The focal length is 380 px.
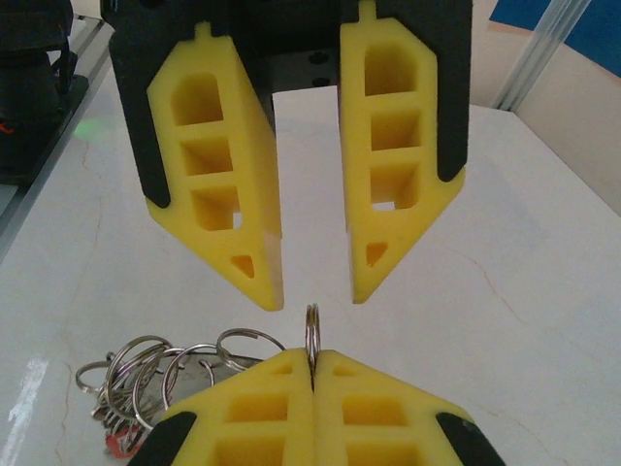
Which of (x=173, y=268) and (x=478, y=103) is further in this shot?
(x=478, y=103)

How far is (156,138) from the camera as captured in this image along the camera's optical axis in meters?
0.084

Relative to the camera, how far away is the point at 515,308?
1.164ft

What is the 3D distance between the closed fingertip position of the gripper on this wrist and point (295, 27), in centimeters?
9.3

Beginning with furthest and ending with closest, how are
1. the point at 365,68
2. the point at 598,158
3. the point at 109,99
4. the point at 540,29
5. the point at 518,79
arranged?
the point at 518,79
the point at 540,29
the point at 598,158
the point at 109,99
the point at 365,68

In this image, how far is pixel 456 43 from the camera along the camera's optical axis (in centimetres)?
7.7

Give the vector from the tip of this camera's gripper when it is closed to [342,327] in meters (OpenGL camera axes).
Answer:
(0.024, -0.040, -0.201)

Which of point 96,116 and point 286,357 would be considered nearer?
point 286,357

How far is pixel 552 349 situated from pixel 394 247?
1.063ft

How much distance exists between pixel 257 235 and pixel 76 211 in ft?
0.957

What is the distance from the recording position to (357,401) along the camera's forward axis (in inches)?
2.79

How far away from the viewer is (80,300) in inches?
10.27

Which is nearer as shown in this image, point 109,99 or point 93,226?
point 93,226

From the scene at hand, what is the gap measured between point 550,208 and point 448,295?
0.269 meters

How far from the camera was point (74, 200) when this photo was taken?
32.4cm

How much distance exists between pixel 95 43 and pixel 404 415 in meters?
0.649

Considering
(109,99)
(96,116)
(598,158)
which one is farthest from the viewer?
(598,158)

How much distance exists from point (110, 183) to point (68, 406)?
200 mm

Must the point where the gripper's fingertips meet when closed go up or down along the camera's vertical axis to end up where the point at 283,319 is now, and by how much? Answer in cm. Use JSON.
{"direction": "down", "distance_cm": 3.2}

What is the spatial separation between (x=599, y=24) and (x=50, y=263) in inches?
33.14

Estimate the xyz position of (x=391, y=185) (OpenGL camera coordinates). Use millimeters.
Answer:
(21, 12, -95)

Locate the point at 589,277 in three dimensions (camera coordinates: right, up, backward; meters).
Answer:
(0.310, -0.049, -0.417)

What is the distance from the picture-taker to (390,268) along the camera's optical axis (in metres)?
0.089

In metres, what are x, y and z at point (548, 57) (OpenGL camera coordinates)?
(0.453, 0.330, -0.712)

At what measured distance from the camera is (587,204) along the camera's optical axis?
53.9cm

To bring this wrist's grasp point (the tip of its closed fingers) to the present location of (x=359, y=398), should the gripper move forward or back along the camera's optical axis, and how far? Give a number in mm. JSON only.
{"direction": "back", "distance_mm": 23}

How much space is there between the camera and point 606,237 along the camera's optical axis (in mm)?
487
